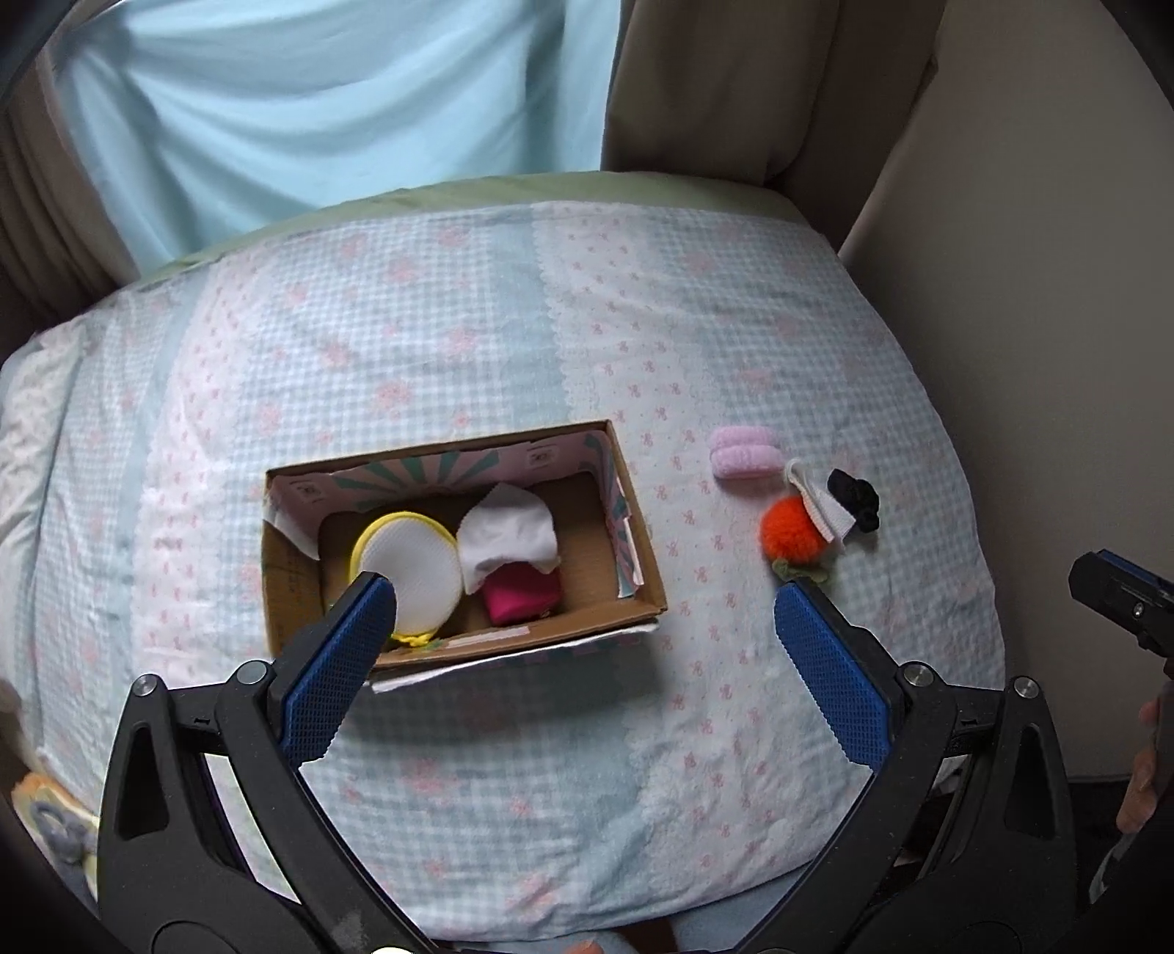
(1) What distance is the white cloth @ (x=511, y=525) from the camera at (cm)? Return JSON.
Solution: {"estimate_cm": 37.8}
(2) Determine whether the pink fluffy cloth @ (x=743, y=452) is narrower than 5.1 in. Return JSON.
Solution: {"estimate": true}
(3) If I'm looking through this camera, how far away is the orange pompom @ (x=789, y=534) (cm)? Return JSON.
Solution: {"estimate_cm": 40.0}
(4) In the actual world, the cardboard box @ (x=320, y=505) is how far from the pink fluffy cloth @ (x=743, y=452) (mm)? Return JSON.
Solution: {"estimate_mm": 434}
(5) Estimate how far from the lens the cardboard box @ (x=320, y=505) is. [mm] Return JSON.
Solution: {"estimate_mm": 391}
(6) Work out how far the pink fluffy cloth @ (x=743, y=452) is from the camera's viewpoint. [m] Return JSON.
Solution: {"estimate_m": 0.450}
